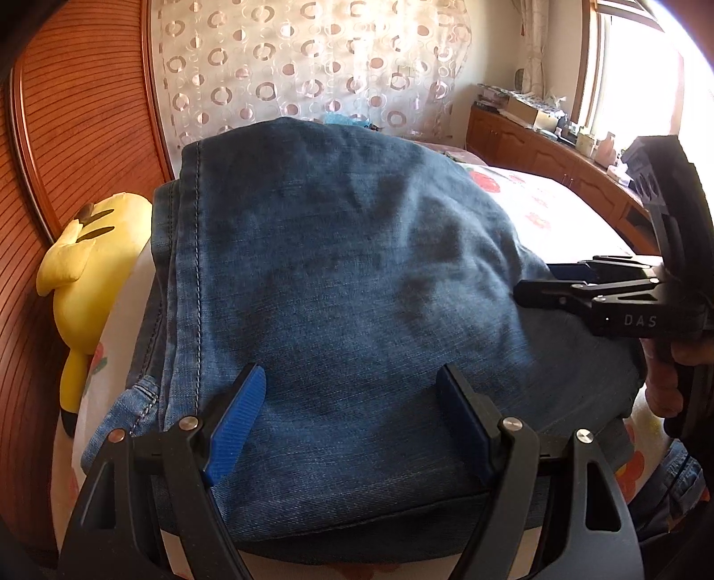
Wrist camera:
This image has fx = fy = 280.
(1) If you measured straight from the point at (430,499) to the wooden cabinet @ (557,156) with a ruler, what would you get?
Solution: 1.773m
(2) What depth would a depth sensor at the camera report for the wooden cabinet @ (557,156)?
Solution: 1.080m
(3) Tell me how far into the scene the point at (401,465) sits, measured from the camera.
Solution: 0.089m
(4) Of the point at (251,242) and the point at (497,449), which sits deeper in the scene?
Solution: The point at (251,242)
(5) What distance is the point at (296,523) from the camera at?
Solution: 0.067m
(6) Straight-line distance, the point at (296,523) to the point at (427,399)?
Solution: 0.071m
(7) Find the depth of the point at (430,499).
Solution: 0.075m
